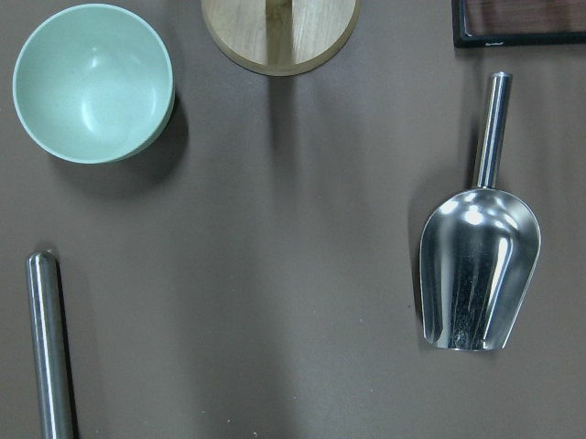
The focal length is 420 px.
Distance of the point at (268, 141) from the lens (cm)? 39.5cm.
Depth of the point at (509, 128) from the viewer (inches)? 15.3in.
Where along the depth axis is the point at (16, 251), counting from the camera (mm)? 399mm.
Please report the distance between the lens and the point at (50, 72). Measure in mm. 371mm.
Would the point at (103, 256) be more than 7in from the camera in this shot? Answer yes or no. Yes.
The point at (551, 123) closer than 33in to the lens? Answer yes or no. Yes.
